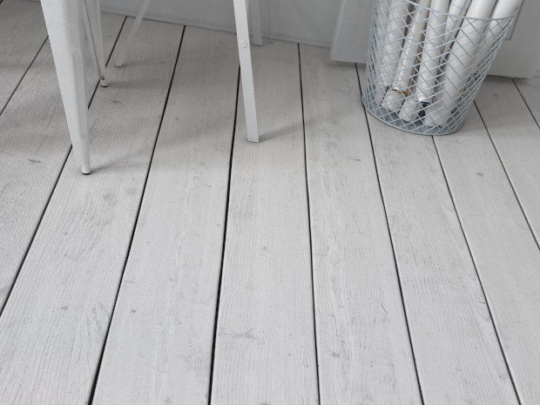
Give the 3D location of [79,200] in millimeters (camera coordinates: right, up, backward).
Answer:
(-375, 4, -1559)

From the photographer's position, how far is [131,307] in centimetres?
134

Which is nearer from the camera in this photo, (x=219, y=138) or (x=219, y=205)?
(x=219, y=205)

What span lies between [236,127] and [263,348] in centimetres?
73

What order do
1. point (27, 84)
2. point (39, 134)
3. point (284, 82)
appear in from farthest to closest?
point (284, 82), point (27, 84), point (39, 134)

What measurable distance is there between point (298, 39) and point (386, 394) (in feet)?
4.52

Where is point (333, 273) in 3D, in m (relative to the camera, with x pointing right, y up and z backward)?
(0.12, -0.14, -1.49)

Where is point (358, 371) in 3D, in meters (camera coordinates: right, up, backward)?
(0.15, -0.28, -1.30)

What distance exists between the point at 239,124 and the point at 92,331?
771 mm

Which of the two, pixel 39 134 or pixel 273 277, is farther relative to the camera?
pixel 39 134

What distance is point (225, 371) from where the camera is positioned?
4.12ft

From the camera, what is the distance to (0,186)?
5.11 ft

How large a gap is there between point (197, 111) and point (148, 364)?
0.83m

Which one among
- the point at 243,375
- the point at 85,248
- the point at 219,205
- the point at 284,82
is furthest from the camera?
the point at 284,82

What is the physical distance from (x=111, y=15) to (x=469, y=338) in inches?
57.9

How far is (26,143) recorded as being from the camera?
1.70 meters

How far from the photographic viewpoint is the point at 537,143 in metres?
2.08

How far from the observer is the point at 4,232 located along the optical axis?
1.45 meters

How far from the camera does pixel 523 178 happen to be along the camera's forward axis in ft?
6.27

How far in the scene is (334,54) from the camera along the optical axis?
2.23 metres

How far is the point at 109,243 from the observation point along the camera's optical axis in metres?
1.47

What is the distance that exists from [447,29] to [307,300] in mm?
894

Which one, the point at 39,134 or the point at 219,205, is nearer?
the point at 219,205
